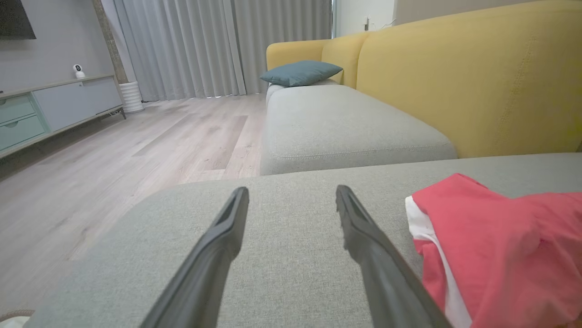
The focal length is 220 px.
**Question:** How far away does the surface at column 205, row 88 sit from the point where this was shot?
**Answer:** About 3.48 m.

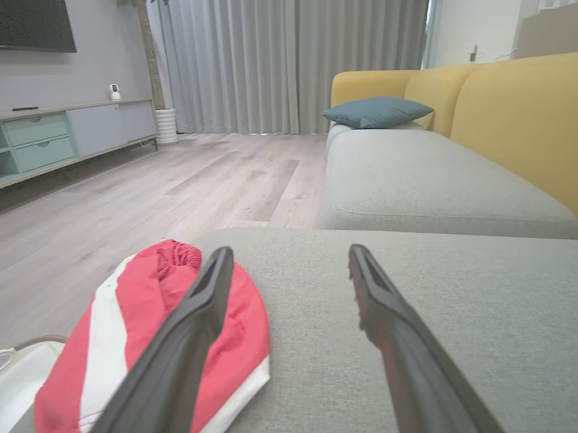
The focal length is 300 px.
**Question:** How far away does the surface at column 321, row 141 sit from the point where this was shot?
**Answer:** About 3.27 m.

